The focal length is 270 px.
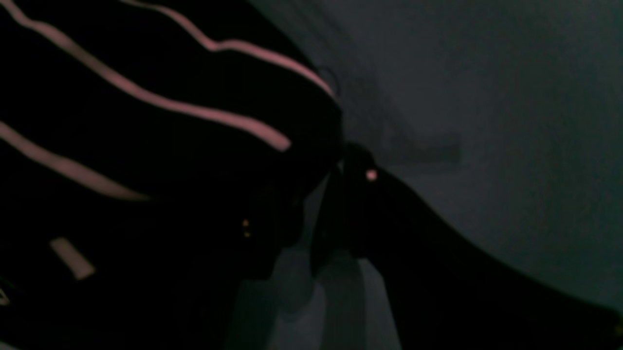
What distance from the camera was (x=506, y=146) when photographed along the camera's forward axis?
0.414 feet

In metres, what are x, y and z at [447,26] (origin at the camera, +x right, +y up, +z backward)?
(0.063, 0.070, -0.124)

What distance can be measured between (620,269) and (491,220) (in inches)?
3.11

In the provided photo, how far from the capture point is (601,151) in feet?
0.439

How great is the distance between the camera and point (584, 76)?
0.439 ft

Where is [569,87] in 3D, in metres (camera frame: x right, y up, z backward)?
(0.130, 0.044, -0.132)

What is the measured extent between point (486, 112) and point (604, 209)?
0.082 metres

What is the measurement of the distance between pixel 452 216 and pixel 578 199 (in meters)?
0.069

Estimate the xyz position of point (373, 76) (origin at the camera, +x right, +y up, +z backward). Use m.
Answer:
(0.027, 0.044, -0.119)

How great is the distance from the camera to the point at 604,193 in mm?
133

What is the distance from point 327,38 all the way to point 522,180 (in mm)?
113

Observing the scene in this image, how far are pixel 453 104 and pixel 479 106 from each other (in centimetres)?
1.3

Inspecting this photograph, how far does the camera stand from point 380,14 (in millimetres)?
120

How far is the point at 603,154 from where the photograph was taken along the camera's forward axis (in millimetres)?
134

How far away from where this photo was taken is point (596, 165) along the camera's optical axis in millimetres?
133

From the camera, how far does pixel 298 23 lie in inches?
4.71

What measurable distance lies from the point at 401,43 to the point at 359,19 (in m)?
0.022

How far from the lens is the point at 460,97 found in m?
0.124
